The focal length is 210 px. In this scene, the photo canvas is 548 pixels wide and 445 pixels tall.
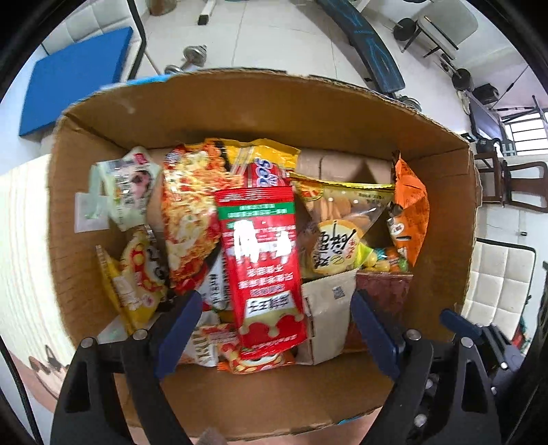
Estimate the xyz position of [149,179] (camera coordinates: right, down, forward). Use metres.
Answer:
(-0.108, -0.044, 0.155)

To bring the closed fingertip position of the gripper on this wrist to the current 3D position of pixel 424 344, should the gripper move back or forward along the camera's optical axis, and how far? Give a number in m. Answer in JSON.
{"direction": "back", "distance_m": 0.069}

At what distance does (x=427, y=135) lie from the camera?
128 millimetres

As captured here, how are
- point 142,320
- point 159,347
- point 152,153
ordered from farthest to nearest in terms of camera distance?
1. point 152,153
2. point 142,320
3. point 159,347

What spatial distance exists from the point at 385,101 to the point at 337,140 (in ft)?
0.24

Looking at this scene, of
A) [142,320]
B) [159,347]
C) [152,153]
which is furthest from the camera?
[152,153]

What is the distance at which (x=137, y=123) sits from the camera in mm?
114

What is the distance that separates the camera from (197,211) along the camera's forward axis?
0.483 feet

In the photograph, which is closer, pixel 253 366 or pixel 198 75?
pixel 198 75

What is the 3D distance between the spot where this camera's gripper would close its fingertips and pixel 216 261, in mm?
51

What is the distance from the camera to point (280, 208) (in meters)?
0.15

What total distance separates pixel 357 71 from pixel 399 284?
129.2 centimetres

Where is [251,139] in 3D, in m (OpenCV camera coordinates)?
(-0.021, -0.079, 0.170)

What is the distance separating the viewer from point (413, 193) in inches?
5.37

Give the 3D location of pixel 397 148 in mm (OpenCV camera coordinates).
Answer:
(119, -80, 170)

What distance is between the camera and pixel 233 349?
147mm

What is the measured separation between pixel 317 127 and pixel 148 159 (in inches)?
5.77

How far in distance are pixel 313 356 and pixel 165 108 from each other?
0.802ft

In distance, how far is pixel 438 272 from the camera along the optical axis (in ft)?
0.56

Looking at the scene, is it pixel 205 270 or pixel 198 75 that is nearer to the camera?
pixel 198 75

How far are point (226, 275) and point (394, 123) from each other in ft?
0.57

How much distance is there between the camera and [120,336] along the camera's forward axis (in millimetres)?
137

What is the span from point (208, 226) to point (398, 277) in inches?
6.91

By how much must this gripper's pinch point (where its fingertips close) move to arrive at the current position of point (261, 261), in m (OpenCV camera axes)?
(-0.009, -0.013, 0.015)

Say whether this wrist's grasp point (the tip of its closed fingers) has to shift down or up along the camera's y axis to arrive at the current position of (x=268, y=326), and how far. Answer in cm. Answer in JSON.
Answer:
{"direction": "down", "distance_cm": 3.6}

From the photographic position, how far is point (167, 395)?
133 millimetres
